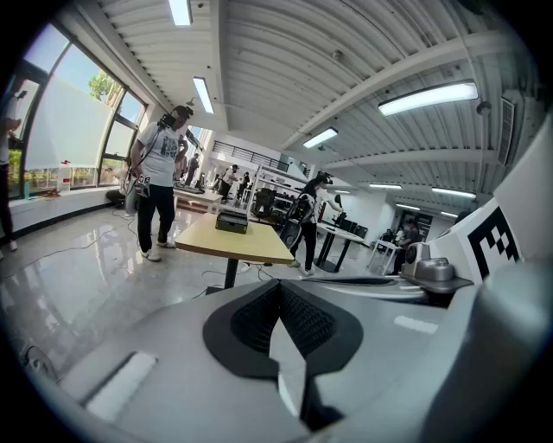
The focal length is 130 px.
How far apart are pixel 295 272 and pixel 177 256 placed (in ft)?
27.08

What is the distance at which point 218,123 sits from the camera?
14.48 m

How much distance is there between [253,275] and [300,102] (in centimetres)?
1411.7

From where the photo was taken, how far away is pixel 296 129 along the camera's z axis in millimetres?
12786

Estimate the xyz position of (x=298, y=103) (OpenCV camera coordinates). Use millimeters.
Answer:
(1504, -10125, 9045)

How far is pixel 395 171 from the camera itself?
44.569ft

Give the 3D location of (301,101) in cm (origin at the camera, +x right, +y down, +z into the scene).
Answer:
(169.7, -1008.4, 879.1)

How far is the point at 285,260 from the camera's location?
3.45 meters

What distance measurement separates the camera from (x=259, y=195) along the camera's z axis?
1489.8 centimetres

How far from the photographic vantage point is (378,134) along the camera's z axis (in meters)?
9.29

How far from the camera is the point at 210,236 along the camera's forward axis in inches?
129.45

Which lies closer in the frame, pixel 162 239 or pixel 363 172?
pixel 162 239

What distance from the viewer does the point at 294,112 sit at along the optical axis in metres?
10.30

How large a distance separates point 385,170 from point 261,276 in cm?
1971.4

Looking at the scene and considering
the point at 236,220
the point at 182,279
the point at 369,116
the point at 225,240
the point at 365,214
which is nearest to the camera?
the point at 225,240

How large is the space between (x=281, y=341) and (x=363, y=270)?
12.55 meters

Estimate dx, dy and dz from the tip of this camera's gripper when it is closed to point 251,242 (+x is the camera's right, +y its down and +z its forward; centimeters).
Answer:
(-86.7, 61.7, 362.8)

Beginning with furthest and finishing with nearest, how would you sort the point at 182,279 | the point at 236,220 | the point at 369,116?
the point at 369,116 > the point at 182,279 > the point at 236,220

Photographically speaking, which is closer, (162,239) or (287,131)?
(162,239)

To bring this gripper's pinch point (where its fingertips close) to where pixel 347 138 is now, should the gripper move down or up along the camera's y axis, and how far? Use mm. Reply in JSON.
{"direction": "up", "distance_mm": 8810}

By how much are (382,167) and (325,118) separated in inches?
424.90

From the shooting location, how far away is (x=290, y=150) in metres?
18.25

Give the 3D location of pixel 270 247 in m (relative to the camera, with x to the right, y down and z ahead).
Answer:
(-0.328, 0.828, 3.784)

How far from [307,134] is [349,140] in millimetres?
4764

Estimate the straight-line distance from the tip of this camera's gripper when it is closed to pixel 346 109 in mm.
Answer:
13174

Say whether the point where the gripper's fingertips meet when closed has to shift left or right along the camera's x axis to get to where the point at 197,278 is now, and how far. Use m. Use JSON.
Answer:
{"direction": "left", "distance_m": 4.637}

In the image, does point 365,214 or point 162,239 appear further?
point 365,214
